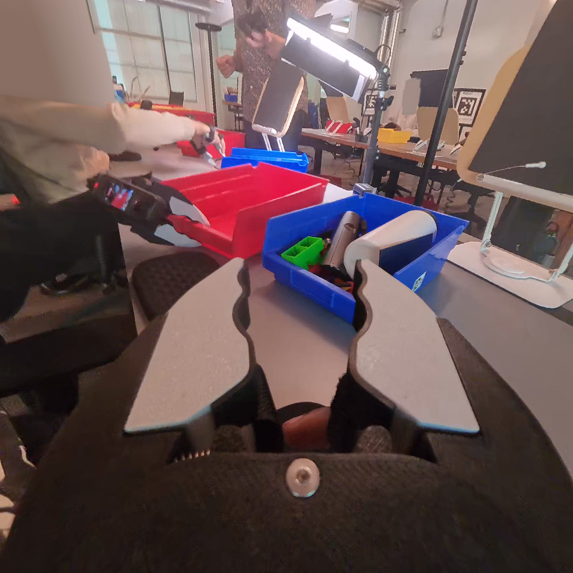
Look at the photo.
<question>distance camera the spot at x=370, y=72
In cm, please.</question>
<answer>77.0</answer>
<question>So how far away from us is the spot at x=382, y=167 in this picture? In cm, please.</question>
<answer>244.4</answer>
<question>Who is nearer to the camera, the spot at x=325, y=143 or the spot at x=10, y=353?</question>
<answer>spot at x=10, y=353</answer>
<question>Give the depth of the spot at x=540, y=187 relative to the camera. In cm, please.</question>
<answer>44.6</answer>
<question>Depth reading at the spot at x=513, y=345? In cm, please.</question>
<answer>37.3</answer>
<question>For this image, determine the depth of the spot at x=561, y=37. In cm, please.</question>
<answer>42.4</answer>
